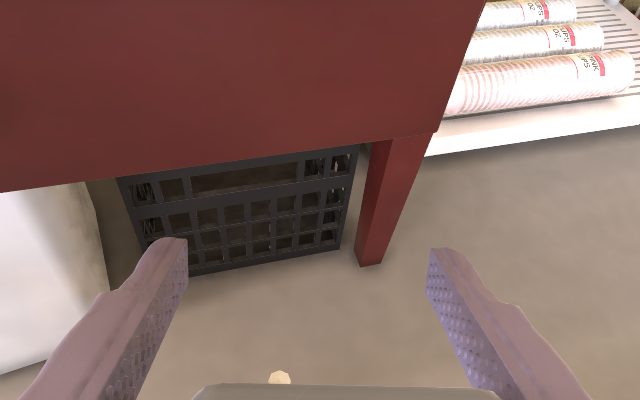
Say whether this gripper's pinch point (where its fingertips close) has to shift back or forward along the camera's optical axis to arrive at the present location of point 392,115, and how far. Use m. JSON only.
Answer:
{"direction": "forward", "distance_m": 0.020}

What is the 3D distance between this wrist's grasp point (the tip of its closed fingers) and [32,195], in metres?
0.43

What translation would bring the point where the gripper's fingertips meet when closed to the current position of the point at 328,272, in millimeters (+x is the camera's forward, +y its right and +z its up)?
(710, 19, -107)

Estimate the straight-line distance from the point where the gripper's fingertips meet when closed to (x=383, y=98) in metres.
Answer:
0.07

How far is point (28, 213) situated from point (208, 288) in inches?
15.01

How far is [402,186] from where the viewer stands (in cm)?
71.7

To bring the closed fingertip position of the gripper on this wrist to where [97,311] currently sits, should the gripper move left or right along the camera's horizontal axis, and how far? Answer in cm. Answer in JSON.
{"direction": "left", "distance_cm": 4.9}

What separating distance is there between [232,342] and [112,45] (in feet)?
2.31

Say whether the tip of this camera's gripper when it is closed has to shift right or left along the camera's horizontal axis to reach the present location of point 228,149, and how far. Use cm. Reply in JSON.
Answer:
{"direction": "left", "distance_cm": 2.9}

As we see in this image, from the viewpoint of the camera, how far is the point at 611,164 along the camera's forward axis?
1111 millimetres

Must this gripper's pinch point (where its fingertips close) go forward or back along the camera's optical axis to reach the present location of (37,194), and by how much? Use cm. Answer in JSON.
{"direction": "forward", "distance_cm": 32.7}

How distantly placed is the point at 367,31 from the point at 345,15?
0.01 m

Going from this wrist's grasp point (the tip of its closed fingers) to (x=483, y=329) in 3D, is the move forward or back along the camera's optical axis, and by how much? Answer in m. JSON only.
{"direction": "back", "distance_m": 0.048}

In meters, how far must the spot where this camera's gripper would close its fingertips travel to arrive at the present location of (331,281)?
0.71

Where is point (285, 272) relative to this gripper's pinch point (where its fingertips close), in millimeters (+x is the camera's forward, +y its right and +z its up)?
(703, -57, -106)

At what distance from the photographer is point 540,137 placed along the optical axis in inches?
42.30

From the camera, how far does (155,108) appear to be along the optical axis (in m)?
0.16

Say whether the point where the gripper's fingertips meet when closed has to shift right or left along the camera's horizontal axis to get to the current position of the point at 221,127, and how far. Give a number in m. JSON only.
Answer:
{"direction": "left", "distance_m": 0.030}

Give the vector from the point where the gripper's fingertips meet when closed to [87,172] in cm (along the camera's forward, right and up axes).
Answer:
(0.2, -7.6, 3.2)

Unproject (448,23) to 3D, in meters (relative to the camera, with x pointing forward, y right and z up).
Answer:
(0.161, 0.042, 0.057)
